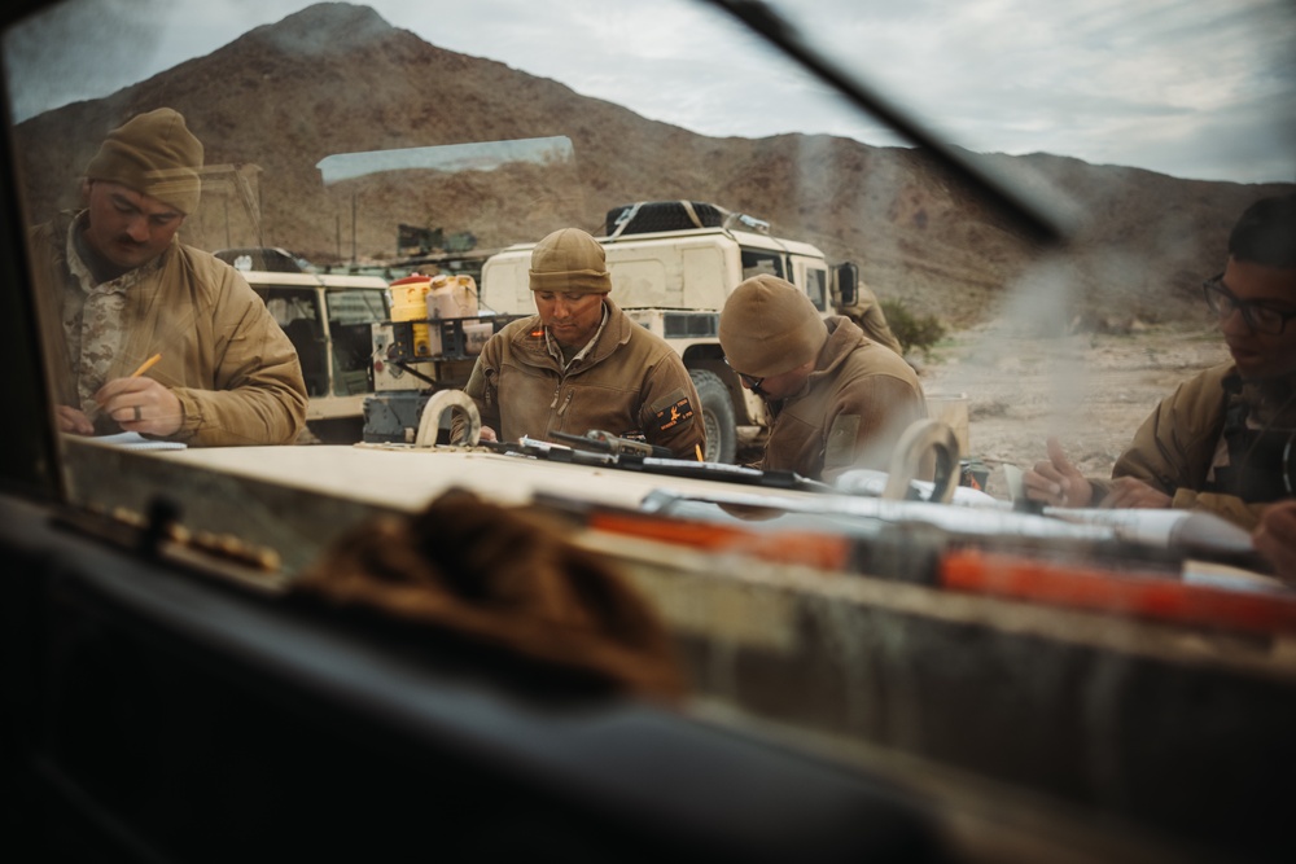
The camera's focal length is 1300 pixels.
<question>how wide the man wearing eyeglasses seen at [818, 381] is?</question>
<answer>0.47 meters</answer>
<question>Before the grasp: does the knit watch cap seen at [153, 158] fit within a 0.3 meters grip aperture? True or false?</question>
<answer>true</answer>
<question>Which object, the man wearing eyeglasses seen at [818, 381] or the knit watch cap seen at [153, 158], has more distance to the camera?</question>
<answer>the man wearing eyeglasses</answer>
